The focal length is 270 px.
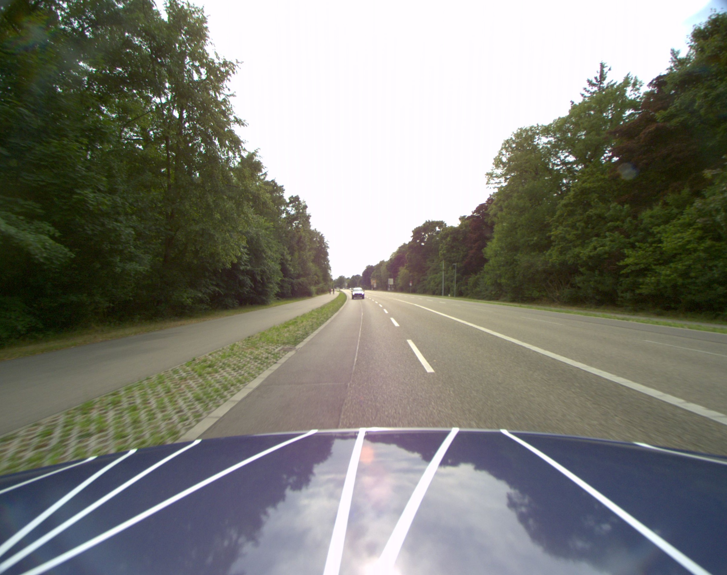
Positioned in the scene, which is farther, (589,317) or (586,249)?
(586,249)

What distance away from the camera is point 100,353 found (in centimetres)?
710

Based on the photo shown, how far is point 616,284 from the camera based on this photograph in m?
17.1

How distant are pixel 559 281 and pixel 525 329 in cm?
1753

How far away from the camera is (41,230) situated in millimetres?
6904

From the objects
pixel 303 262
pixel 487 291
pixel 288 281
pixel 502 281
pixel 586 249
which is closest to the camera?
pixel 586 249

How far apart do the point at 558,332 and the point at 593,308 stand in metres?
12.7

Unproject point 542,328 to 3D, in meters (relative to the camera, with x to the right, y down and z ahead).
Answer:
(6.48, 1.47, 9.91)

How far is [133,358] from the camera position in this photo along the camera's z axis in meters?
6.73

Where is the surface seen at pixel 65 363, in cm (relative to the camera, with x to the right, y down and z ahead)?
(-672, 171, 619)

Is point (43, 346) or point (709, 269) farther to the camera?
point (709, 269)

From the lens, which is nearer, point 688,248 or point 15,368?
point 15,368

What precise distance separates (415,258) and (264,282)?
167 ft

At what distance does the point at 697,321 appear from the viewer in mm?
12419

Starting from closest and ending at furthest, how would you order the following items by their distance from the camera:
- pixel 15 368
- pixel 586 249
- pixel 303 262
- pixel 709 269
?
pixel 15 368 < pixel 709 269 < pixel 586 249 < pixel 303 262

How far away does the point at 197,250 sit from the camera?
14.9m

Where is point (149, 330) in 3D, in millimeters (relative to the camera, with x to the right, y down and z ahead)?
(-8455, 1698, 10852)

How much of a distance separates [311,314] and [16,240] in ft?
38.1

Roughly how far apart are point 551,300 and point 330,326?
2115cm

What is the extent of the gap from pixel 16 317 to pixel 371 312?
45.7ft

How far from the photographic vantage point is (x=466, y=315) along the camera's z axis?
14.1 metres

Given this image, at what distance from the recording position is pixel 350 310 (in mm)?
20593

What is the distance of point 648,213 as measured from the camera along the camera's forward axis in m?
14.8
